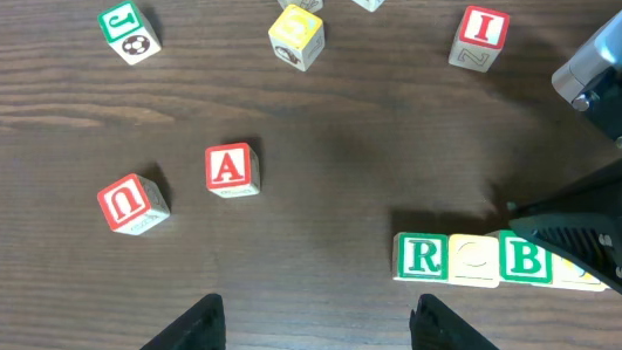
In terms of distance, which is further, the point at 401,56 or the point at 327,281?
the point at 401,56

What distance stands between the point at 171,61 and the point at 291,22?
4.27 inches

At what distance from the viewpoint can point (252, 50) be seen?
31.1 centimetres

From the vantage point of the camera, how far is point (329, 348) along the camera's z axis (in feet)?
0.822

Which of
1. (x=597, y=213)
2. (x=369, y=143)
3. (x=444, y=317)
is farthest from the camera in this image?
(x=369, y=143)

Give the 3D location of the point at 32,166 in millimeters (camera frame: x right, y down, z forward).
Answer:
(-222, -7, 303)

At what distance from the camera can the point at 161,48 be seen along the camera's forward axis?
31.9 centimetres

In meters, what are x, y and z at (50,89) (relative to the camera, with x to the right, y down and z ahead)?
(-0.217, -0.072, 0.319)

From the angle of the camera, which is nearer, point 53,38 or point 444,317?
point 444,317

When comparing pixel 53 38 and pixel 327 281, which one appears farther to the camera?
pixel 53 38

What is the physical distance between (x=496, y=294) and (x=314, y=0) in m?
0.253

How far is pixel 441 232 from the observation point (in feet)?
0.859

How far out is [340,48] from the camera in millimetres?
305

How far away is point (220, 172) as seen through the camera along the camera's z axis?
255mm

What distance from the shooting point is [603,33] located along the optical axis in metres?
0.124

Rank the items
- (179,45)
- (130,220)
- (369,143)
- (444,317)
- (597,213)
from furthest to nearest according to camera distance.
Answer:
(179,45), (369,143), (130,220), (597,213), (444,317)

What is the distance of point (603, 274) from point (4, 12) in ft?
1.609

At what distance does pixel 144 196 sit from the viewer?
25.6 centimetres

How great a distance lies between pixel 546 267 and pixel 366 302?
0.113 m

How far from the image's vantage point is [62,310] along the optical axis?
0.894 ft

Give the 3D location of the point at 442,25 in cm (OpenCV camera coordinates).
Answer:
(10.4, -11.9, 30.1)

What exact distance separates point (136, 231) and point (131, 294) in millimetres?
46

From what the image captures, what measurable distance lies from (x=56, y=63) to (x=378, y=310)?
32.9cm
